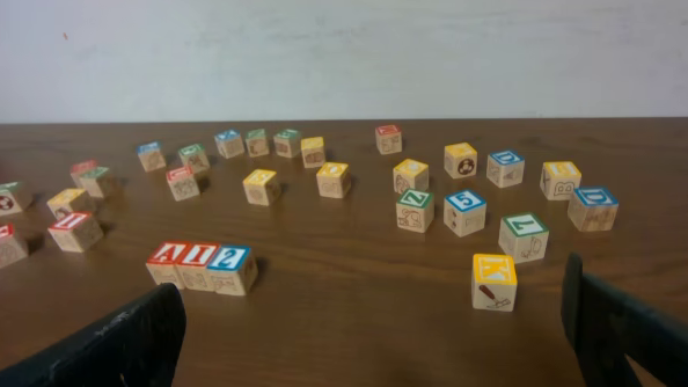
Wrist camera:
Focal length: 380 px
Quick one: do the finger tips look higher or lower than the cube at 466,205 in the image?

lower

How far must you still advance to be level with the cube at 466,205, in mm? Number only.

243

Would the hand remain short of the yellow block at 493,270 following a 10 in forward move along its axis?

no

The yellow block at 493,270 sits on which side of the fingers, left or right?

right

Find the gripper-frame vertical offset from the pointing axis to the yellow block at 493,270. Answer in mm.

down: 113

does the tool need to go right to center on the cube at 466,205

yes

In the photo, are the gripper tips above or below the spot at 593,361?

above

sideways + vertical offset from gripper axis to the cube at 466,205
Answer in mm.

right: 94, then down: 103

